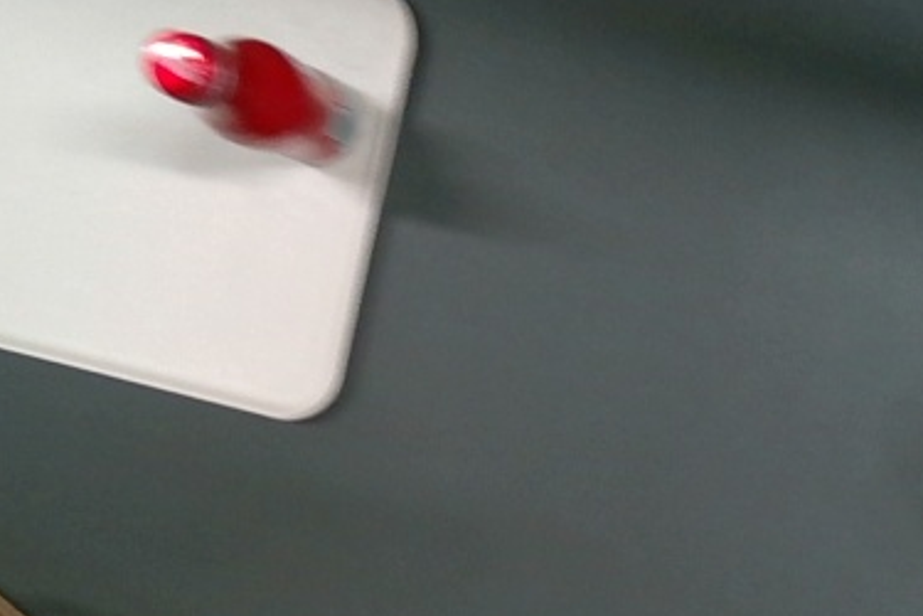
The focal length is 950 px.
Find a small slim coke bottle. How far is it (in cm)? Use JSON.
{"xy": [262, 99], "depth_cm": 43.2}
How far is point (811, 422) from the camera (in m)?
0.588
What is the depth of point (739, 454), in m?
0.591
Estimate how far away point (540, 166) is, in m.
0.569
